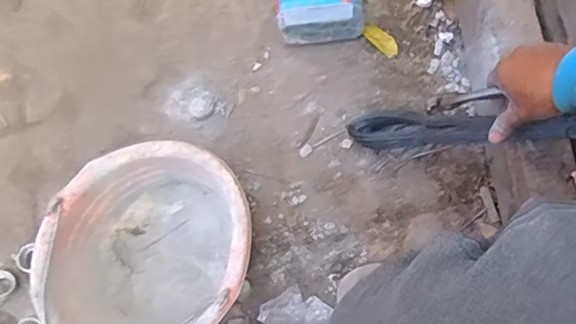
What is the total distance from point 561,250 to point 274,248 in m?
0.52

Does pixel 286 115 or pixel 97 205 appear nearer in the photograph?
pixel 97 205

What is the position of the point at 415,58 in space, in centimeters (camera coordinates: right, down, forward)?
(19.9, -16.0, 82.1)

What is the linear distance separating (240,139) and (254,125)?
0.098 ft

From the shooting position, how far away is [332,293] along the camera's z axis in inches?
29.42

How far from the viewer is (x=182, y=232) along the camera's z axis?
766mm

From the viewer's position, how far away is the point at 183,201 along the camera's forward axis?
75.8 centimetres

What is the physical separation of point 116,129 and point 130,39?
15.3 cm

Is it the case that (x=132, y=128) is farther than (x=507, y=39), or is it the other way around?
(x=132, y=128)

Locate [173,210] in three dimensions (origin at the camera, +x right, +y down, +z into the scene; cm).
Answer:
(-14.8, 6.8, 76.5)

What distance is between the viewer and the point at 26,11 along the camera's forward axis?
99.1 centimetres

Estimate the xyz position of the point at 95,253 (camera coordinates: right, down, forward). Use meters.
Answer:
(-0.238, 0.120, 0.741)

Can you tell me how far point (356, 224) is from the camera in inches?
30.10

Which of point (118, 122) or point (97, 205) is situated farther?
point (118, 122)

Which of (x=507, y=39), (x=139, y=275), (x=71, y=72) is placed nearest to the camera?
(x=507, y=39)

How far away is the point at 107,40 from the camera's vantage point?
3.112 ft

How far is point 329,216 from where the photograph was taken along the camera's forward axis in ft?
2.56

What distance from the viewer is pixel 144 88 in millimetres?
915

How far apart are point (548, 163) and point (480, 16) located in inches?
9.07

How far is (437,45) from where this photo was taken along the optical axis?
81.7cm

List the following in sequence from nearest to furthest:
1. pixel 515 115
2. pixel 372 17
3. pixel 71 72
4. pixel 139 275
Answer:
1. pixel 515 115
2. pixel 139 275
3. pixel 372 17
4. pixel 71 72

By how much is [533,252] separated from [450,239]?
0.05 meters

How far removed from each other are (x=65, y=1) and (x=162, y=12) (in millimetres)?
166
